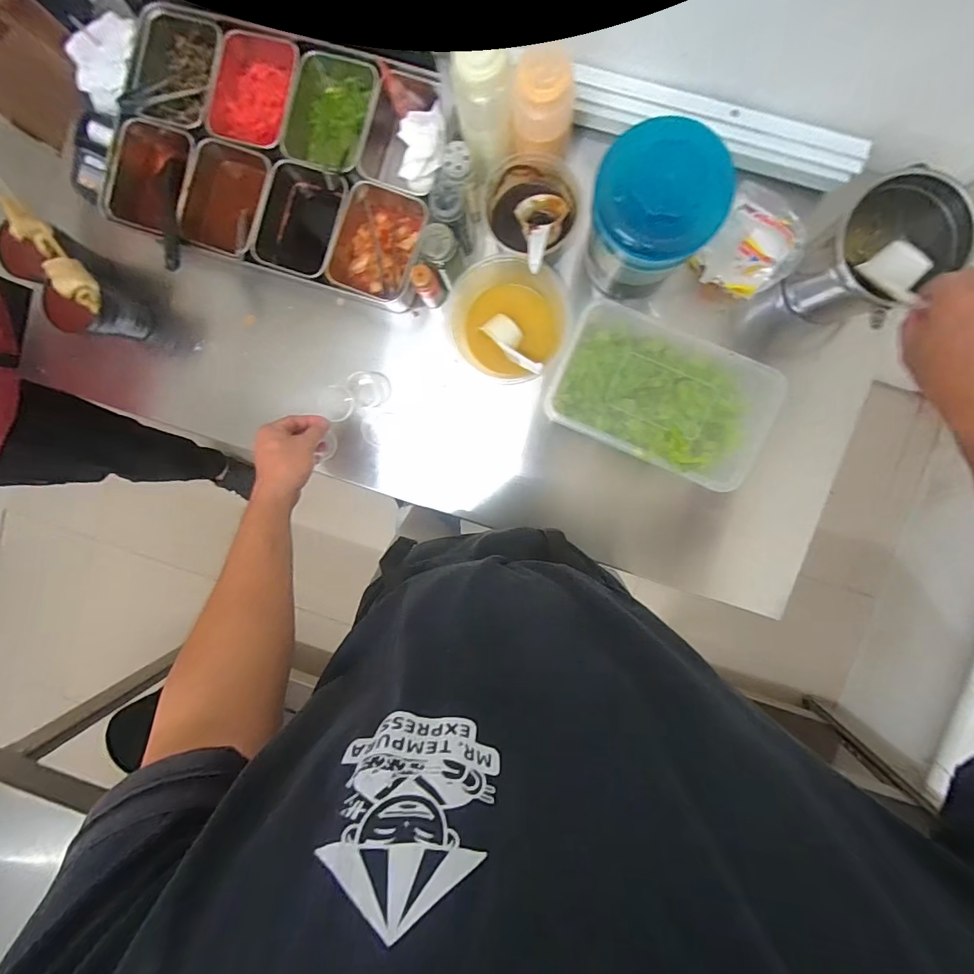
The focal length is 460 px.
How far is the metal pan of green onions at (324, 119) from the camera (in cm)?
58.0
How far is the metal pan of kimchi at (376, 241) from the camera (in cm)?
60.5
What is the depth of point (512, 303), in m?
0.54
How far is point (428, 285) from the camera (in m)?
0.57
